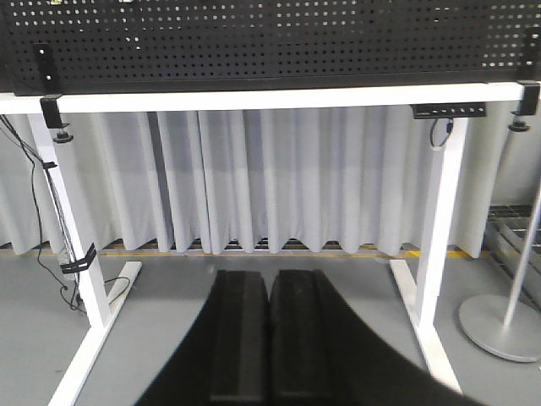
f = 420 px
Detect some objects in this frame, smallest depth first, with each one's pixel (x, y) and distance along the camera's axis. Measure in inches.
1. black clamp: [527, 106], 29.9 in
2. black perforated panel: [96, 46], 29.9 in
3. black clamp: [47, 69], 30.7 in
4. black clamp: [81, 265], 50.0 in
5. round metal stand base: [481, 317], 54.3 in
6. white curtain: [353, 177], 63.6 in
7. white curtain: [519, 174], 68.3 in

